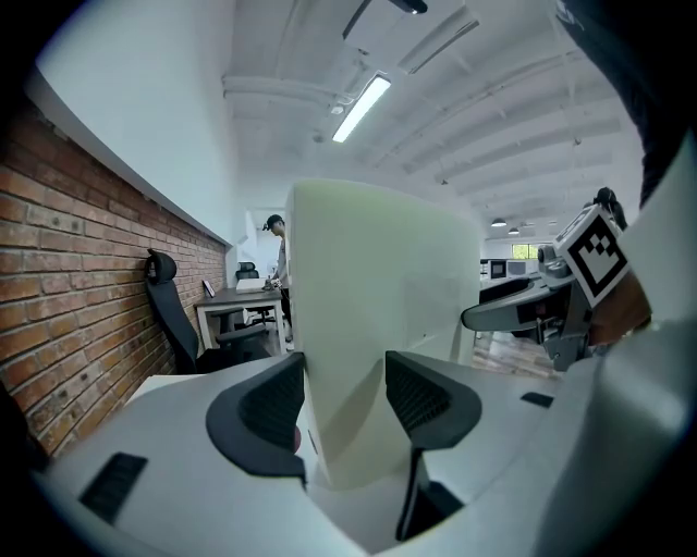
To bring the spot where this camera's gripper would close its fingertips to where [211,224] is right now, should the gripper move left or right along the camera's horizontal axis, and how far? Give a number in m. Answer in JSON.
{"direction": "left", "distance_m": 1.348}

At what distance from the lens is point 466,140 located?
7.758 ft

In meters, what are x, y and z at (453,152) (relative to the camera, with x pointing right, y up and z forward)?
(2.504, 2.873, 2.894)

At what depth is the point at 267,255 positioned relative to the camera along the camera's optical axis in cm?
624.0

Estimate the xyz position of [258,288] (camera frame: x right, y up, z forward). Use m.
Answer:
(-0.971, -0.143, 1.715)

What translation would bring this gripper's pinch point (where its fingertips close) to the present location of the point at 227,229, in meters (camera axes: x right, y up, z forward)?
(-1.660, 0.712, 1.857)

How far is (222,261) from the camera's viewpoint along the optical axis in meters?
2.151

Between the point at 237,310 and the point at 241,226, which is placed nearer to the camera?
the point at 237,310

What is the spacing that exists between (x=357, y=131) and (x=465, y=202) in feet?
17.253

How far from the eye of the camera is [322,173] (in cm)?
312.5

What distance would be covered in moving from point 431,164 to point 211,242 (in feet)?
16.678

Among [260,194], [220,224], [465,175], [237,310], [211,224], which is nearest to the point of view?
[237,310]

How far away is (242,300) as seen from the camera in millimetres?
1304

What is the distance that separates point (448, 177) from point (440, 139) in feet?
5.059

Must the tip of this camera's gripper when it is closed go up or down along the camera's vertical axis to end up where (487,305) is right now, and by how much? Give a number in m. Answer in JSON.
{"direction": "up", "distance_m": 0.023}

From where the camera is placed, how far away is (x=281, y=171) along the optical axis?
2748 millimetres

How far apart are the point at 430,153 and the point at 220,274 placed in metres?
4.888

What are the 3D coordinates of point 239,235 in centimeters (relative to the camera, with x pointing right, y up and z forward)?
(-176.1, 67.3, 241.4)

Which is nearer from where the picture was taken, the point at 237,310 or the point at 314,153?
the point at 237,310

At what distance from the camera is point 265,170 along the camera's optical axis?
2.602m

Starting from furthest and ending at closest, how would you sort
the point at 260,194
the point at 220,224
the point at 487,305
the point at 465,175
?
the point at 465,175
the point at 260,194
the point at 220,224
the point at 487,305

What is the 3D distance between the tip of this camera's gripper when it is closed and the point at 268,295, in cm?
162.8

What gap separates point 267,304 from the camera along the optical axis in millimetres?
1402

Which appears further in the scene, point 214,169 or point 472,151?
point 472,151

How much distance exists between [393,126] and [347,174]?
140.8 centimetres

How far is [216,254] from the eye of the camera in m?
1.852

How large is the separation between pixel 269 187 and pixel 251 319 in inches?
97.24
